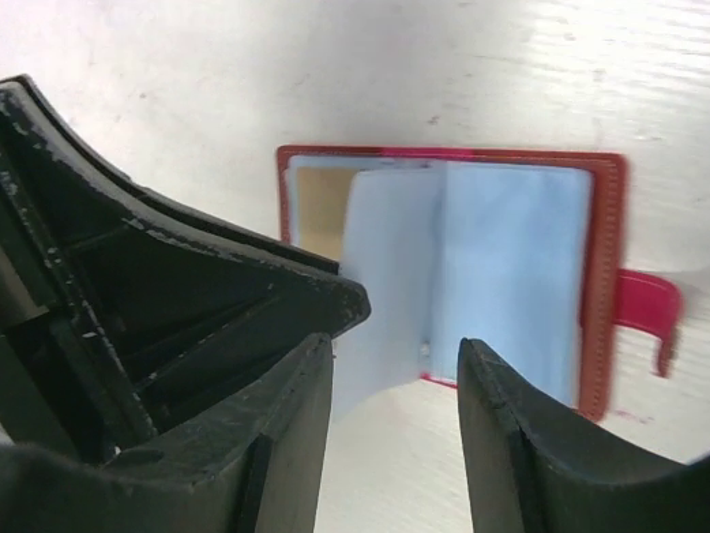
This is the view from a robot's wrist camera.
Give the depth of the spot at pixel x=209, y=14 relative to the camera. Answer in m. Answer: 0.296 meters
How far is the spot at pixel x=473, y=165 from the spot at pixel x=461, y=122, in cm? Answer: 1.8 centimeters
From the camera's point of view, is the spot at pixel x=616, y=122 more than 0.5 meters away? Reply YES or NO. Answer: NO
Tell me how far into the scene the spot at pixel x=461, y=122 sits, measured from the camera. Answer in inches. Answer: 9.2 inches
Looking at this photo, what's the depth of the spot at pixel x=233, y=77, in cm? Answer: 29.6 centimeters
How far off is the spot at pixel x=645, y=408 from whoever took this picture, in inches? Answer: 8.5 inches
